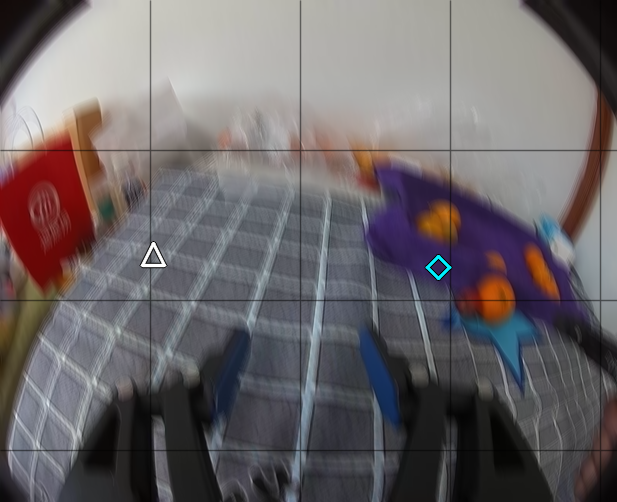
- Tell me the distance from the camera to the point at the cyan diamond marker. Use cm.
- The point at the cyan diamond marker sits about 18.7 cm away.
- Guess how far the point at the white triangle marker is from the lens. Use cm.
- Depth: 17.0 cm.
